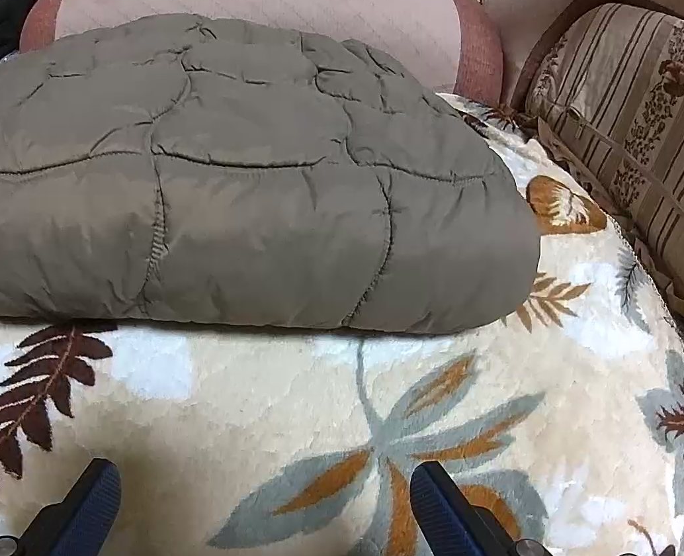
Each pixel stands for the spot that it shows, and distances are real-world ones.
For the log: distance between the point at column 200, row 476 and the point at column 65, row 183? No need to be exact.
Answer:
141 millimetres.
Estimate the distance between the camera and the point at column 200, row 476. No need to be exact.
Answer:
145 millimetres.
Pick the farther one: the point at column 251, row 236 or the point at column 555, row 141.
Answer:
The point at column 555, row 141.
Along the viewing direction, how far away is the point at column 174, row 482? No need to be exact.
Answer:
140 millimetres.
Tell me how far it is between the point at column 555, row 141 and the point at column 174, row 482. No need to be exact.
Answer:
611 millimetres.
